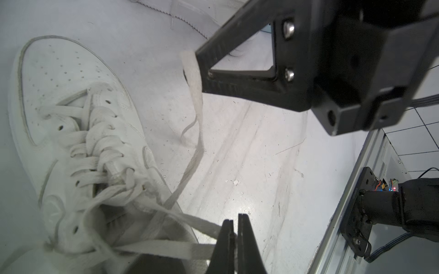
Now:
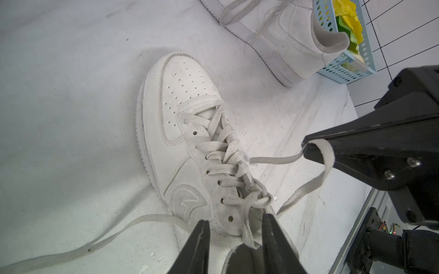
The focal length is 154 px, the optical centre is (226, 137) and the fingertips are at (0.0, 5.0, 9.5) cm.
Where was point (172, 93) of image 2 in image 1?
[33, 86]
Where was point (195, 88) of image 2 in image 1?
[65, 73]
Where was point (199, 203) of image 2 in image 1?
[60, 216]
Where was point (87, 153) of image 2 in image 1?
out of view
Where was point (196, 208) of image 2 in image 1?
[59, 223]
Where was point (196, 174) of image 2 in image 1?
[61, 178]
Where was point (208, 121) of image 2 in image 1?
[80, 109]
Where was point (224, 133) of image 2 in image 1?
[92, 119]
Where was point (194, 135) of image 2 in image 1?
[59, 131]
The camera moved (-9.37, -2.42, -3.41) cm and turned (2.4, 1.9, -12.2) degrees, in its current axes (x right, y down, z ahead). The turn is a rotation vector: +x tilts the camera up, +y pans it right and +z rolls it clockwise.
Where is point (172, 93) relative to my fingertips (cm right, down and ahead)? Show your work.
Match in image 1: (33, 86)
Lens distortion: small
Corrected for the turn = (33, 86) rotated by (-2.4, -1.9, 12.2) degrees = (38, 50)
Shift in x = 38 − 172 = -134 px
Pixels from centre = 38 − 226 = -188 px
Depth = (focal length × move right − pixels from centre × move ahead) ÷ shift = (154 × (-9.37) − (-188) × (-3.41)) ÷ (-134) = (-1442.98 − 641.08) ÷ (-134) = -2084.06 ÷ (-134) = 15.6 cm
Right of the camera ≈ -5.5 cm
Down from the camera ≈ -4.2 cm
Offset = (right, down, depth) − fingertips = (-5.5, -4.2, 15.6) − (0.0, 5.0, 9.5) = (-5.5, -9.2, 6.1) cm
Would closing now pinch that exact spot? no
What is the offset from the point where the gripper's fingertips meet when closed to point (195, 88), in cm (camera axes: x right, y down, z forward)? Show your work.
Match in image 1: (65, 73)
Lens distortion: small
Corrected for the turn = (65, 73) rotated by (-2.4, -1.9, 12.2) degrees = (75, 45)
Shift in x = 75 − 195 = -120 px
Pixels from centre = 75 − 226 = -151 px
Depth = (focal length × move right − pixels from centre × move ahead) ÷ shift = (154 × (-9.37) − (-151) × (-3.41)) ÷ (-120) = (-1442.98 − 514.91) ÷ (-120) = -1957.89 ÷ (-120) = 16.3 cm
Right of the camera ≈ -3.3 cm
Down from the camera ≈ -4.9 cm
Offset = (right, down, depth) − fingertips = (-3.3, -4.9, 16.3) − (0.0, 5.0, 9.5) = (-3.3, -9.9, 6.8) cm
Would closing now pinch that exact spot? no
